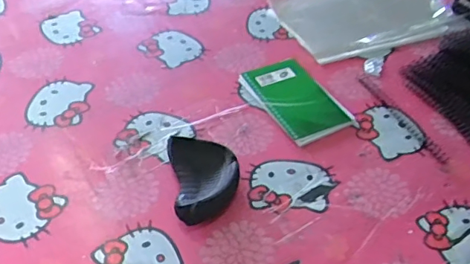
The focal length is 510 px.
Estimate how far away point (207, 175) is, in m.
0.507
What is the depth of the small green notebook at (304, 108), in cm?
62.5
